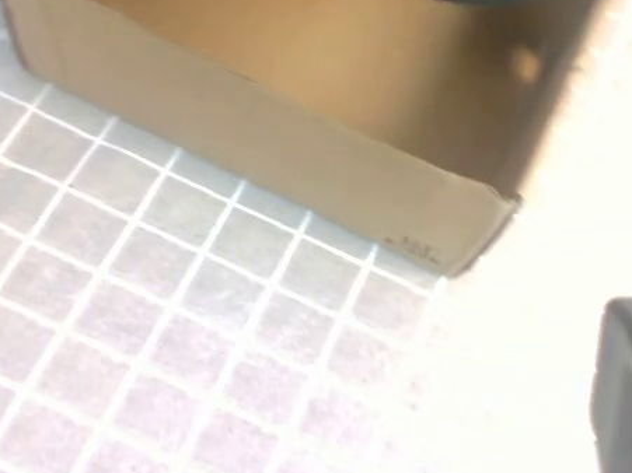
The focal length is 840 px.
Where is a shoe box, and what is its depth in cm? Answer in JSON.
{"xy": [386, 107], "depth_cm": 57.4}
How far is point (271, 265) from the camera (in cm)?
52.4
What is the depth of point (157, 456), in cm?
46.8
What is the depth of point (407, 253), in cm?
52.9
